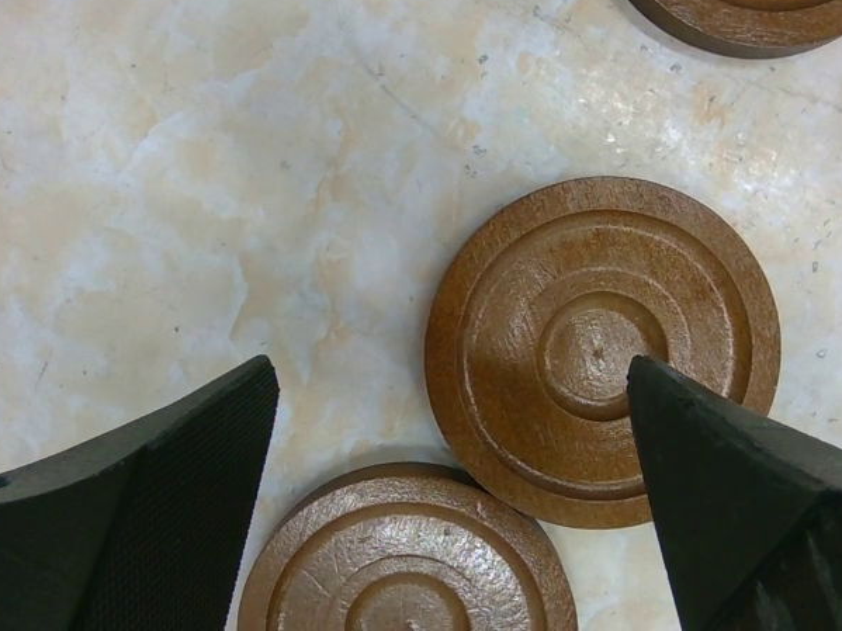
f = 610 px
the brown coaster @ [766, 6] ahead of fingertips along the tool axis: 3.9 inches.
distance camera to the wooden coaster @ [605, 276]: 7.4 inches.
the wooden coaster @ [605, 276] left or right of hand: Right.
hand lateral shift for the brown coaster @ [766, 6]: Right: 3.7 inches.
